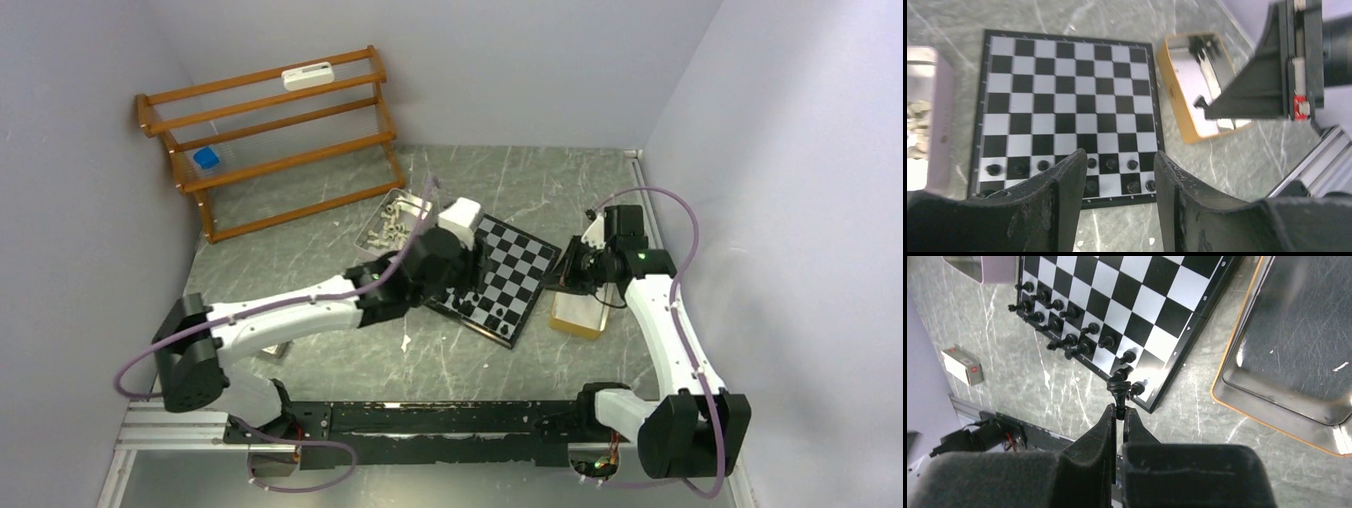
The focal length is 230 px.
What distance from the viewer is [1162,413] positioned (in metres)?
0.313

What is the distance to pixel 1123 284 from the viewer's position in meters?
0.254

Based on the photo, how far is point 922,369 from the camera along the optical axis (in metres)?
0.669

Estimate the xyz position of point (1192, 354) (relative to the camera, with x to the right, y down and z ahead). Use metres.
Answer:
(0.068, -0.030, 0.260)

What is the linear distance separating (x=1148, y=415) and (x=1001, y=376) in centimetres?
37.4

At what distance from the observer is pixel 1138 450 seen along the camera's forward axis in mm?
34

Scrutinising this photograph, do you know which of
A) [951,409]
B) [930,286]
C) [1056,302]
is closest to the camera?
[1056,302]

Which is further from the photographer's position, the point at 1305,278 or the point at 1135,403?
the point at 1135,403

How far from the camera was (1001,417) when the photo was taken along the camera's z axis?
1.927 ft

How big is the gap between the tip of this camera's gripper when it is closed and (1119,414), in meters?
0.026

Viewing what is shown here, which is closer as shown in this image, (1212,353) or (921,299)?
(1212,353)

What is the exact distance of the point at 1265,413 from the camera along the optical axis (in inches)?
8.33

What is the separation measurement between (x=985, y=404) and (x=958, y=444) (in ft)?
0.498

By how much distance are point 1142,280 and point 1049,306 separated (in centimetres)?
14.4

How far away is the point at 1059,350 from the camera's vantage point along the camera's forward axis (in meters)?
0.377

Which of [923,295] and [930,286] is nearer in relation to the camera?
[930,286]

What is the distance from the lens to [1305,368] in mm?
206

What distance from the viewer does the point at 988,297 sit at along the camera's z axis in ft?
1.409

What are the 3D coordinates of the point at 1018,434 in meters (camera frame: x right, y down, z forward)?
(-0.284, 0.133, 0.559)

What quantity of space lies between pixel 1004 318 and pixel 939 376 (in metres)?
0.469

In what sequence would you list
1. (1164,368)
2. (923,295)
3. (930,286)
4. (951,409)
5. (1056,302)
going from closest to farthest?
(1164,368) < (1056,302) < (930,286) < (923,295) < (951,409)

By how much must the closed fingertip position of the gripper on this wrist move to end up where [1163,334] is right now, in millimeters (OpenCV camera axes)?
(39, -70, 103)

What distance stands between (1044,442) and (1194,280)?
1.533 ft

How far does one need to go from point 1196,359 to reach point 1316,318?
0.369ft

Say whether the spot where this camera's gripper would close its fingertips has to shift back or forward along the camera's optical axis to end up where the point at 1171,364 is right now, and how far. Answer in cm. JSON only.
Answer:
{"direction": "forward", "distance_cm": 11.1}

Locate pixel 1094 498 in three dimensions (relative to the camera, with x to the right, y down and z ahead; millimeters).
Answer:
(-10, 30, 57)

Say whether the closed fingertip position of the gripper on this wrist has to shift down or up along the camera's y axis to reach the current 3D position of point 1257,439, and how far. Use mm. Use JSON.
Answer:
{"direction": "down", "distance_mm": 48}
